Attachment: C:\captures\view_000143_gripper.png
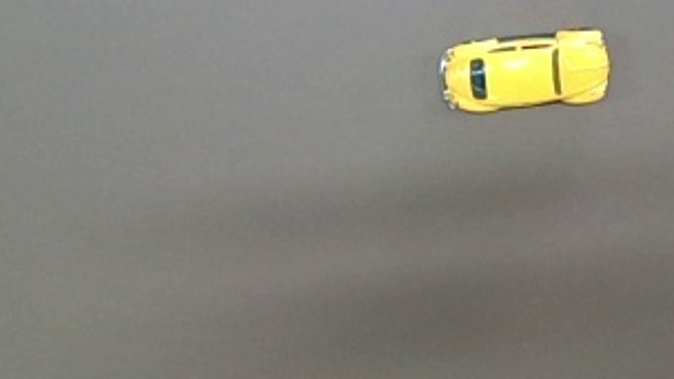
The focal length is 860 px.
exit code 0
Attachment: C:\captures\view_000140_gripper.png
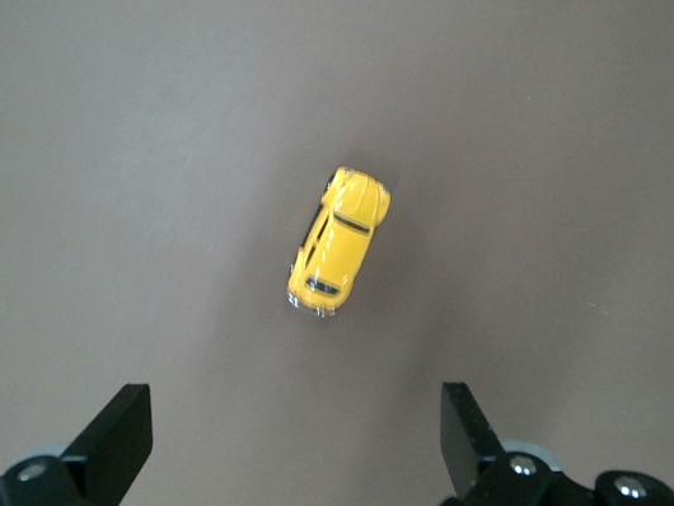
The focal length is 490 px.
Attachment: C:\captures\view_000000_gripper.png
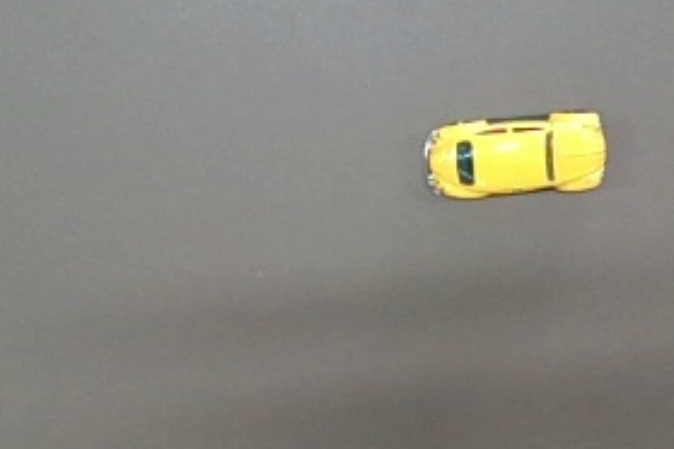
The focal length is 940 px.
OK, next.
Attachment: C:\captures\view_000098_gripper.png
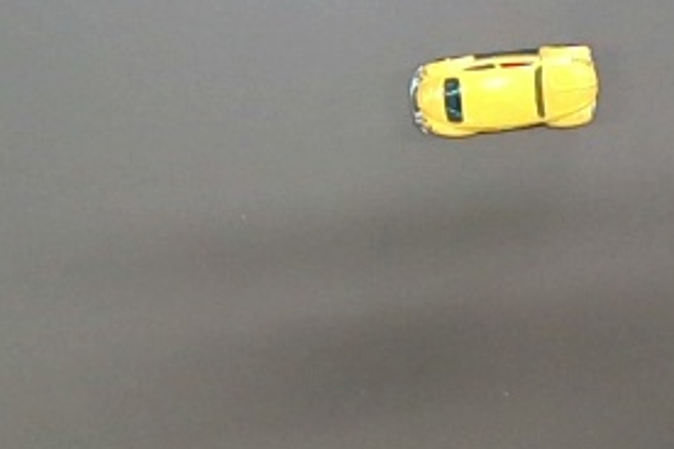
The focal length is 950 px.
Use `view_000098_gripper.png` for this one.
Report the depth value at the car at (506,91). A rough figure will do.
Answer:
0.55 m from the camera.
